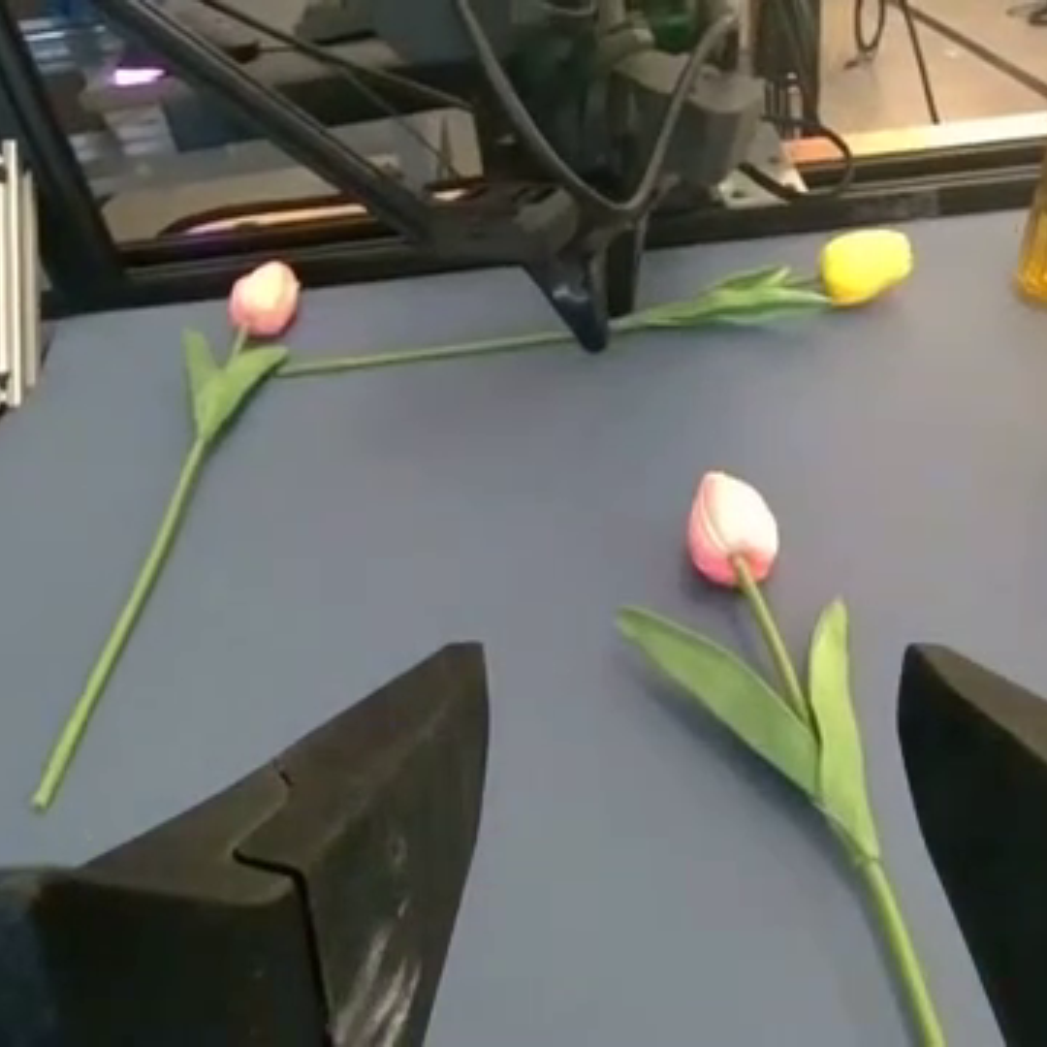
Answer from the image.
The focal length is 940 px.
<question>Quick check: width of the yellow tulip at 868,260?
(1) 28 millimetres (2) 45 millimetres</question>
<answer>(2) 45 millimetres</answer>
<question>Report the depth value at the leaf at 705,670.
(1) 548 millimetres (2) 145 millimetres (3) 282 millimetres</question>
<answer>(3) 282 millimetres</answer>
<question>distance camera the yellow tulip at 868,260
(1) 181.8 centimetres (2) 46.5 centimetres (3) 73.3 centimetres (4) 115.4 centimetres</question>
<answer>(2) 46.5 centimetres</answer>
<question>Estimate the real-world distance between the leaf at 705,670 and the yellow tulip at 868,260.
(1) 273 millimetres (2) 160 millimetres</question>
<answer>(1) 273 millimetres</answer>
